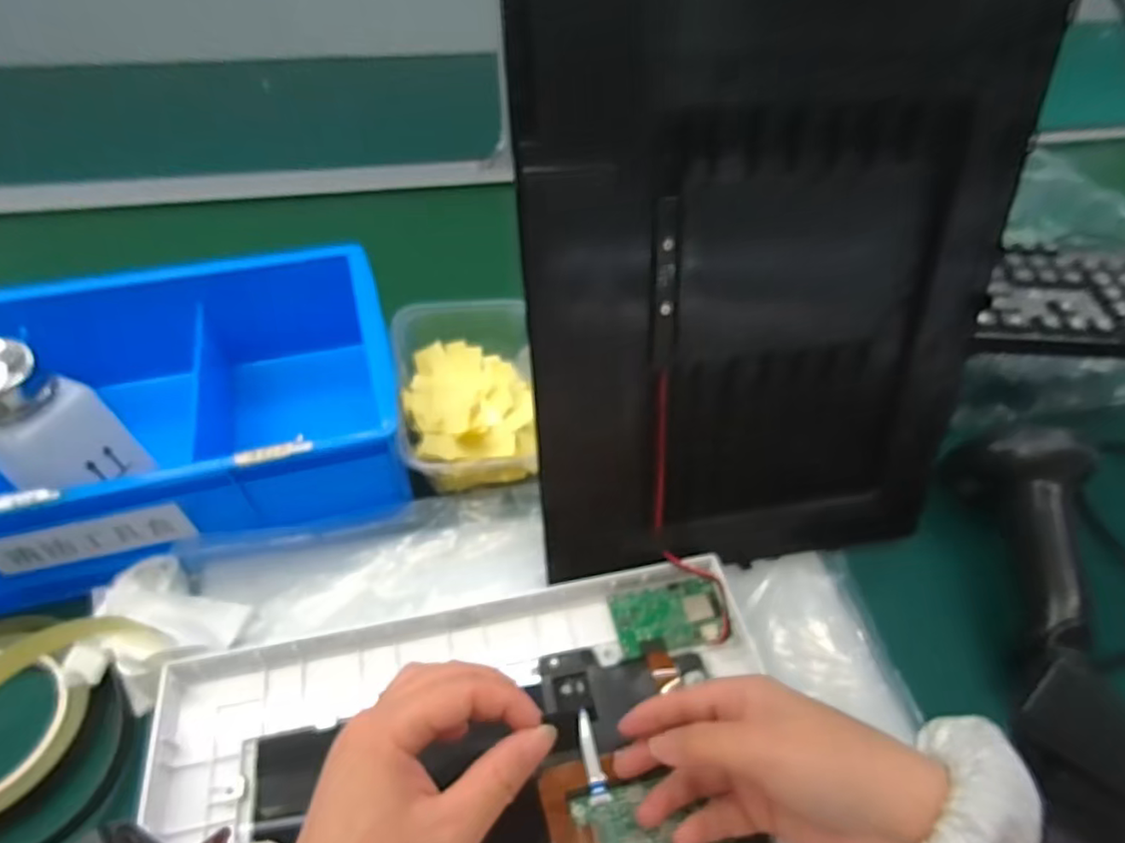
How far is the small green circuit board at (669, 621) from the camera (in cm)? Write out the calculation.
Opposite edges: (615, 631), (728, 609)
Real size ≈ 6.6 cm
Size in the image = √((728 − 615)² + (631 − 609)²) = 115 px
Focal length ≈ 610 px
Depth = focal length × real size / size in the image = 610 × 6.6 / 115 = 35.0 cm
